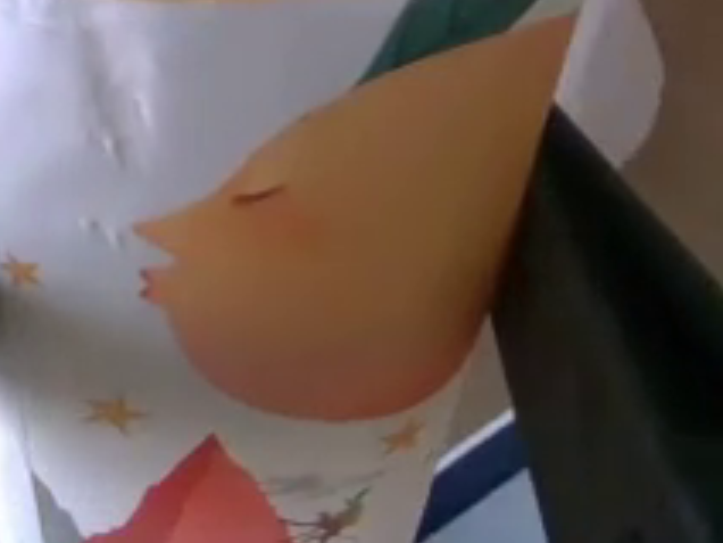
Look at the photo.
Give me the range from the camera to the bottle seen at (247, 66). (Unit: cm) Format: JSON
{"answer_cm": 8.6}
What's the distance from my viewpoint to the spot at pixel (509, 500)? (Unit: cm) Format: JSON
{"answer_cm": 27.5}
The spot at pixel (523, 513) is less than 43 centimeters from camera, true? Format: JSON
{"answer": true}
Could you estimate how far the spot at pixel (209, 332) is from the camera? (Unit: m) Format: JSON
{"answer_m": 0.107}
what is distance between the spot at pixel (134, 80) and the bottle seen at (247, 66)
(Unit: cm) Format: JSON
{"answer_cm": 0.9}
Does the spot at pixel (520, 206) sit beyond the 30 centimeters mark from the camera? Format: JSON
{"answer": false}
